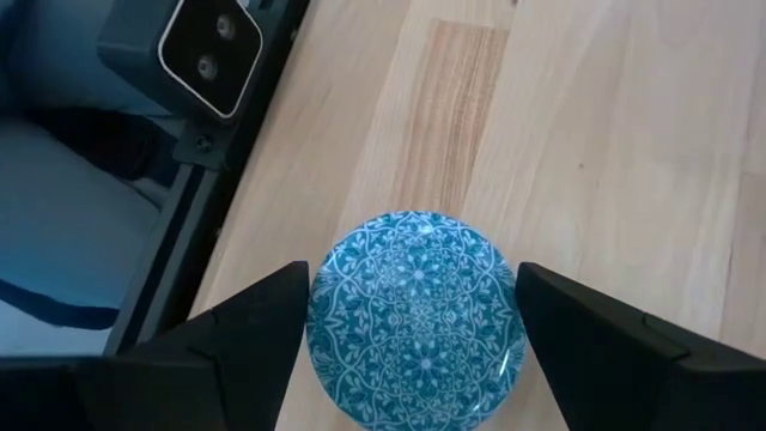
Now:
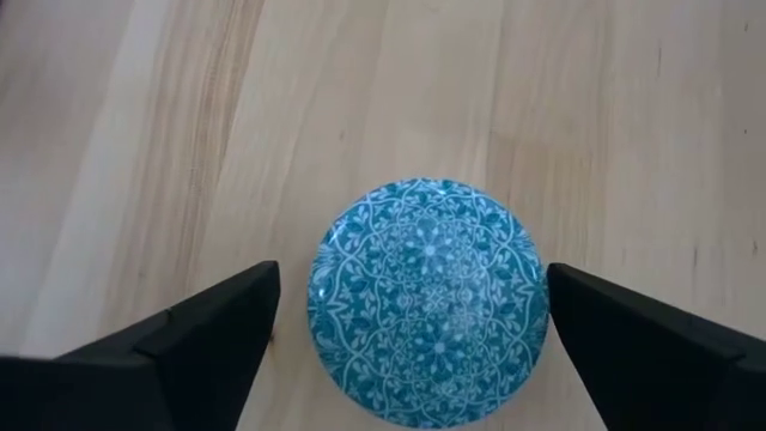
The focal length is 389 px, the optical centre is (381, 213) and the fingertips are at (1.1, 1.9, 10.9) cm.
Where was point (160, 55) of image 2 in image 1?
[417, 88]
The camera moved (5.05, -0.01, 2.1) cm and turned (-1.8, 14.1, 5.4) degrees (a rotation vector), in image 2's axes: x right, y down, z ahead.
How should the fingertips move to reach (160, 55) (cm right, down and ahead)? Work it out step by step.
Match in image 1: (417, 88)
Lens distortion: small
Corrected for the turn = (417, 88) rotated by (1.8, -14.1, -5.4) degrees = (308, 74)
Disparity in x = 308 - 160 = 148 px
Pixels from centre = 308 - 381 = -73 px
Depth = (focal length × move right - pixels from centre × move ahead) / disparity = (389 × 5.05 - (-73) × 2.1) / 148 = (1964.45 - (-153.3)) / 148 = 2117.75 / 148 = 14.3 cm
Right of the camera = (x - centre x) × depth / focal length = (160 - 381) × 14.3 / 389 = -8.1 cm
Down from the camera = (y - centre y) × depth / focal length = (55 - 213) × 14.3 / 389 = -5.8 cm
Offset = (right, down, depth) - fingertips = (-8.1, -5.8, 14.3) - (1.1, 1.9, 10.9) = (-9.2, -7.7, 3.4) cm
Would the fingertips close on that exact spot? no
